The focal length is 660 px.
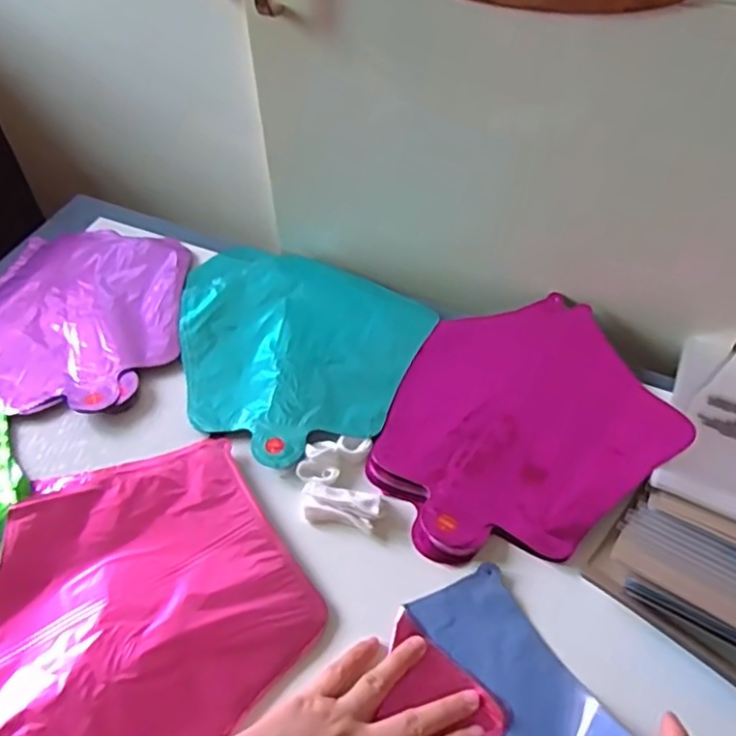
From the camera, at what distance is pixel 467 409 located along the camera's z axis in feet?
1.813

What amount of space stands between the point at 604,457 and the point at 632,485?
2.9 centimetres

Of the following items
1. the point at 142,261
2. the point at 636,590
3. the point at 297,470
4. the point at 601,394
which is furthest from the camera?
the point at 142,261

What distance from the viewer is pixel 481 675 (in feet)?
1.396

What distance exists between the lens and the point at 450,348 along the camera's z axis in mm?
599

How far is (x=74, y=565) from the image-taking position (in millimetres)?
462

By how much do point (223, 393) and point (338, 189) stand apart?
0.778 feet

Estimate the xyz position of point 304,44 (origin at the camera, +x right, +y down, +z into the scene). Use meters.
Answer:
(-0.059, -0.278, 0.573)

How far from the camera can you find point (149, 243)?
2.360 feet

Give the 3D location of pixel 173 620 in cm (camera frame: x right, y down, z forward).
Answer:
(-13.5, 17.3, 43.6)

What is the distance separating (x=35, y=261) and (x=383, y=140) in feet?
1.312

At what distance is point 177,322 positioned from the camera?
2.029 ft

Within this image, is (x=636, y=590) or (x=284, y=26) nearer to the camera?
(x=636, y=590)

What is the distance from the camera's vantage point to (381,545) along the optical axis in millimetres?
480

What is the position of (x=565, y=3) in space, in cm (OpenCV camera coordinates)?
(12.9, -24.4, 45.9)

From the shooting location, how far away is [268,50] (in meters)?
0.569

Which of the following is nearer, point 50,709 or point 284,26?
point 50,709

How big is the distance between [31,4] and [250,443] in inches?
31.44

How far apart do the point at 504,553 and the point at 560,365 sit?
0.185 m

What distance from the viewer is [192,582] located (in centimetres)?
45.3

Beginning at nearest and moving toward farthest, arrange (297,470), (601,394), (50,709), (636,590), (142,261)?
(50,709) < (636,590) < (297,470) < (601,394) < (142,261)

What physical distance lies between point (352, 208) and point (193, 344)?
0.211m

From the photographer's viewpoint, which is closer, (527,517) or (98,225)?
(527,517)
